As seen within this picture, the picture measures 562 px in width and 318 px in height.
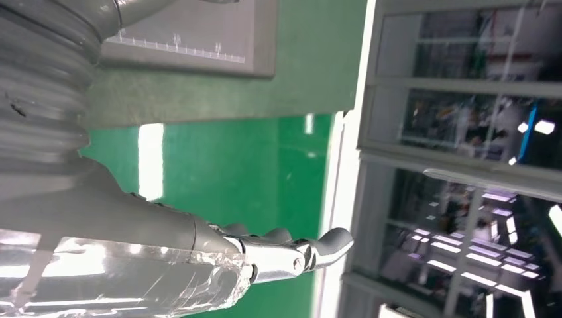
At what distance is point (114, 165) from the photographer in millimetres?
279
